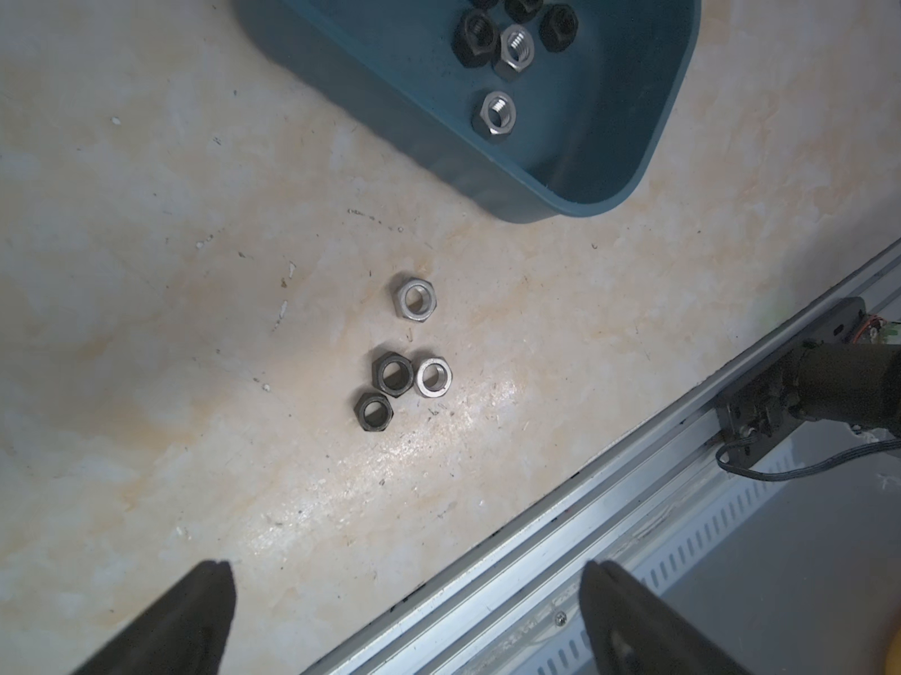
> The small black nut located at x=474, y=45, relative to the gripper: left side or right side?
Right
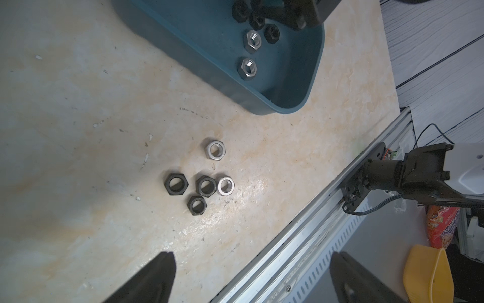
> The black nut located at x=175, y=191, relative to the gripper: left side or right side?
Left
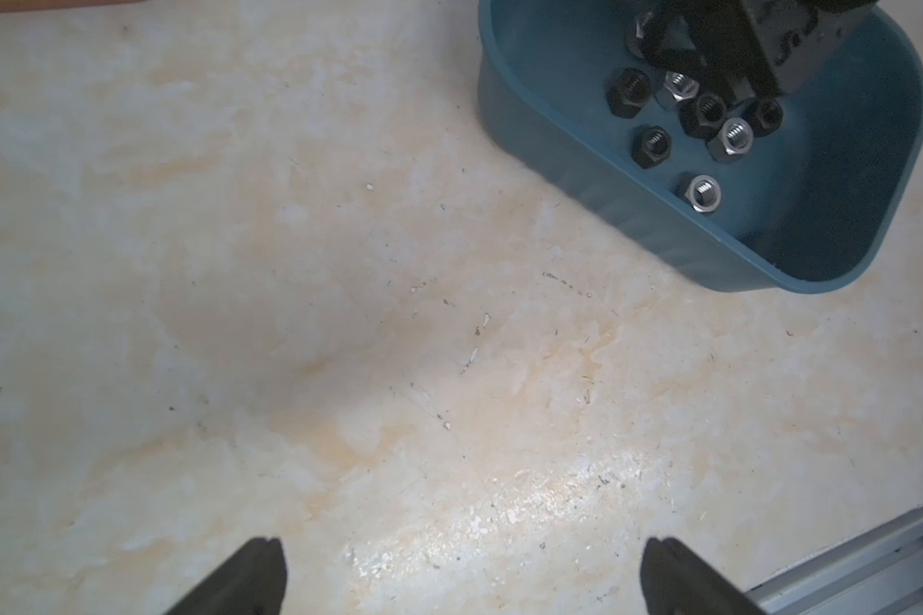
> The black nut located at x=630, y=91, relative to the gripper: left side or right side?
Right
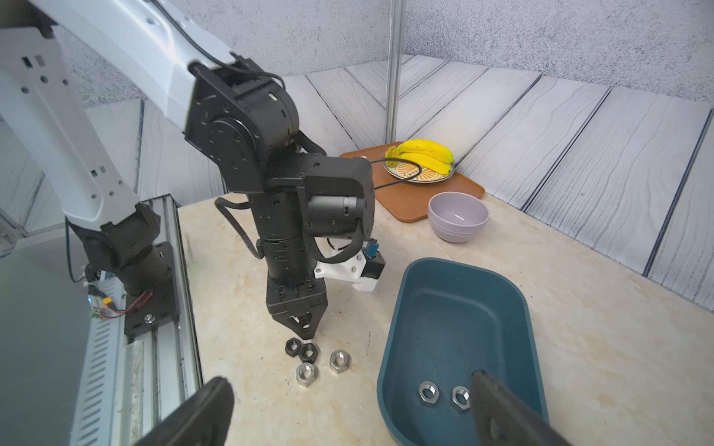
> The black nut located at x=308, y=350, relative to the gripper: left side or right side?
Left
